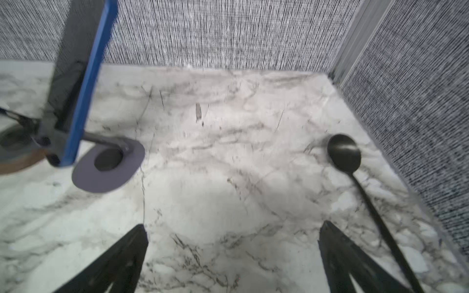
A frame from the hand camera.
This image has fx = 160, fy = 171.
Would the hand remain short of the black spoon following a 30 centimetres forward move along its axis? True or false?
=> False.
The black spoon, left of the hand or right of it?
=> Right.
